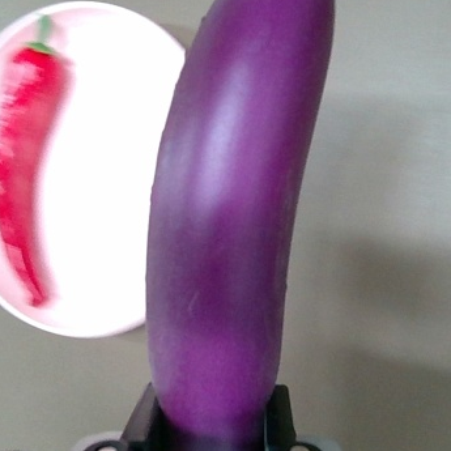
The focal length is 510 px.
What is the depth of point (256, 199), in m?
0.112
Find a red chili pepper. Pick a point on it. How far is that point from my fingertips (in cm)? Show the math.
Where the fingertips would meet: at (215, 412), depth ≈ 16.4 cm
Red chili pepper: at (35, 79), depth ≈ 31.3 cm
Forward = object depth - fingertip depth = 31.3 - 16.4 = 14.9 cm
Right of the fingertips ≈ -12.1 cm
Down from the fingertips ≈ -15.1 cm
Straight-line distance = sqrt(forward^2 + right^2 + down^2) = sqrt(14.9^2 + (-12.1)^2 + (-15.1)^2) = 24.4 cm
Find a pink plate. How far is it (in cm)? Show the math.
Pixel: (126, 62)
Opposite edges: (30, 321), (79, 2)
Apparent size = sqrt((79 - 30)^2 + (321 - 2)^2) = 323 px
Real size ≈ 19.6 cm
Distance = focal length * real size / apparent size = 510 * 19.6 / 323 = 30.9 cm
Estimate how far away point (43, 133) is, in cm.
32.2
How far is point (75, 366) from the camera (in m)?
0.333
